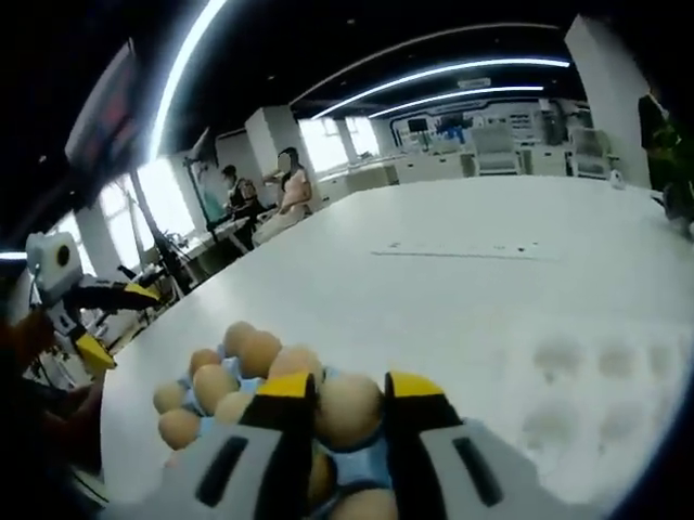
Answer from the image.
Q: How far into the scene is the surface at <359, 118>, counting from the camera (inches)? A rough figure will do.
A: About 219 in from the camera.
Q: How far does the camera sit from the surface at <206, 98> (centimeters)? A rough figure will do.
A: It's about 218 cm away.
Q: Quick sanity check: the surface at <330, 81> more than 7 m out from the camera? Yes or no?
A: No.
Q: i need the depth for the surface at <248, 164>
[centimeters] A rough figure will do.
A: Approximately 420 cm.
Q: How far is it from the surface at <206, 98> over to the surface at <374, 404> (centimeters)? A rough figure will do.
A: Somewhere around 401 cm.
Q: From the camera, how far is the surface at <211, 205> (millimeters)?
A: Roughly 1506 mm.
